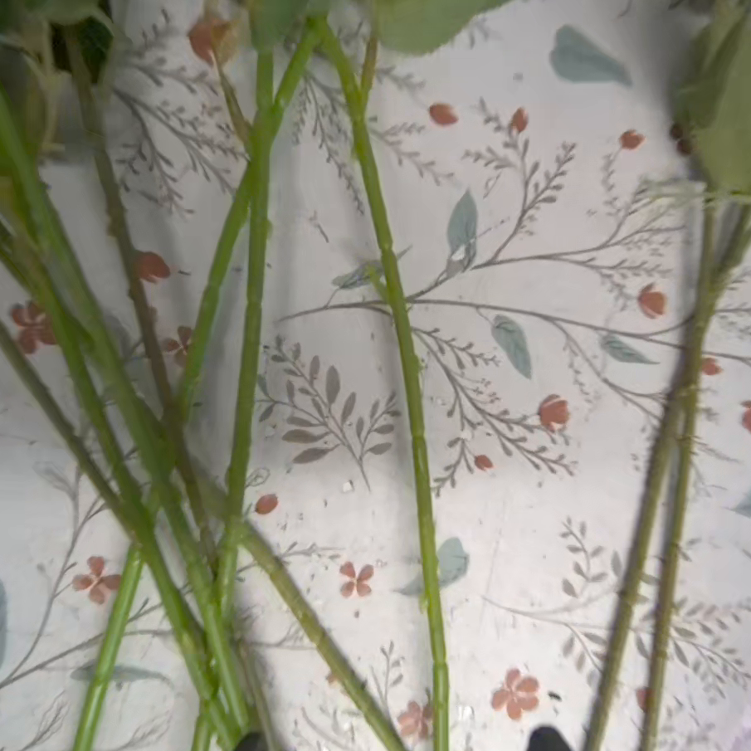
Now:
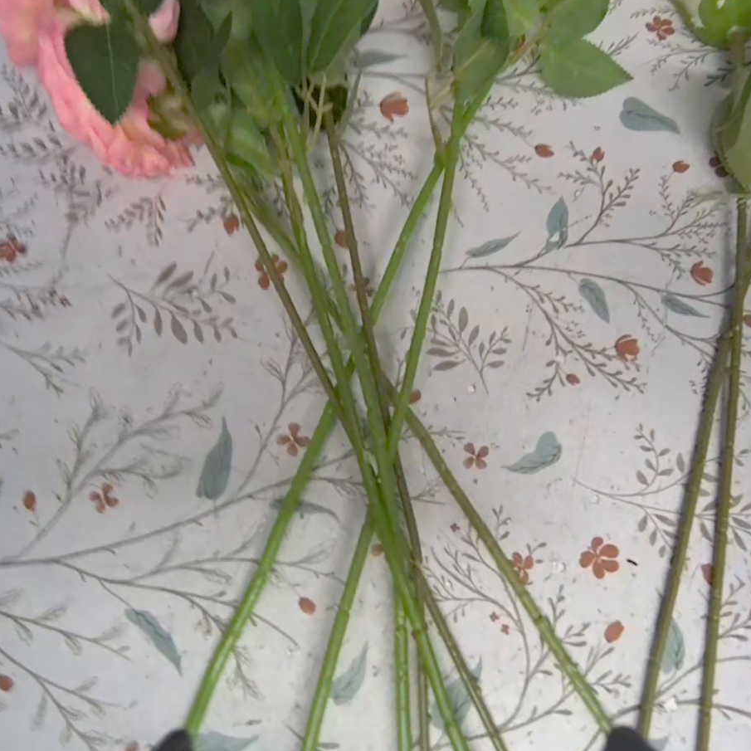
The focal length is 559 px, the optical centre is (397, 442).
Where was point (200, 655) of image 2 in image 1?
out of view
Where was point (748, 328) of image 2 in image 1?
[707, 376]
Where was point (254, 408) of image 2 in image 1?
[33, 540]
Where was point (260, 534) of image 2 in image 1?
[63, 718]
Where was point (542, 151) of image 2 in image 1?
[440, 115]
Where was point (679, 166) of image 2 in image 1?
[629, 139]
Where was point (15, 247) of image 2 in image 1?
out of view
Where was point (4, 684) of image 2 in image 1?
out of view
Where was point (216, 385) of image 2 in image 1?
out of view
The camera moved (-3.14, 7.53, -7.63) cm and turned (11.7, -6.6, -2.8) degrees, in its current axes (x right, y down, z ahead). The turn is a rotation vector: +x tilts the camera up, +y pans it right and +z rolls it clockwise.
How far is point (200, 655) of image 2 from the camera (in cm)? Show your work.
Same point in image 1: out of view, so can't triangulate
Depth by eye ≈ 23.7 cm
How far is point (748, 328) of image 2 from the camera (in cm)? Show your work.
Same point in image 1: (707, 376)
Lens distortion: small
Without the rotation = (707, 376) rotated by (-11.7, 6.6, 2.8) degrees = (798, 508)
Disparity in y = 508 − 328 = 180 px
Pixels from centre = 508 − 442 = 66 px
Depth = (focal length × move down − pixels from centre × move ahead) / disparity = (559 × 7.53 − 66 × (-7.63)) / 180 = (4209.27 − (-503.58)) / 180 = 4712.85 / 180 = 26.2 cm
